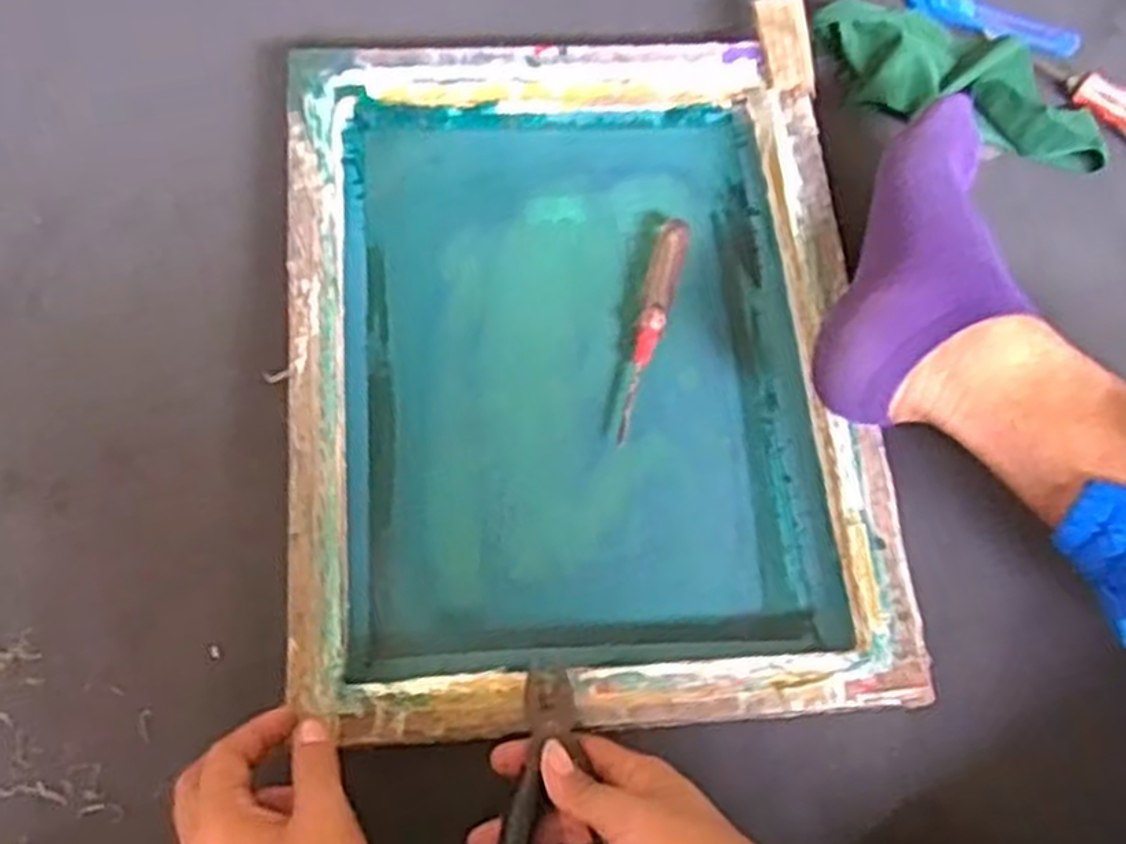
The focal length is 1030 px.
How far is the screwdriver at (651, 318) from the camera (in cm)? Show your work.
Edges: (679, 218), (616, 440)
True size across the view ≈ 15.2 cm
Size in the image = sqrt((679 - 616)^2 + (440 - 218)^2) = 231 px
Distance = focal length * true size / size in the image = 1030 * 15.2 / 231 = 67.8 cm
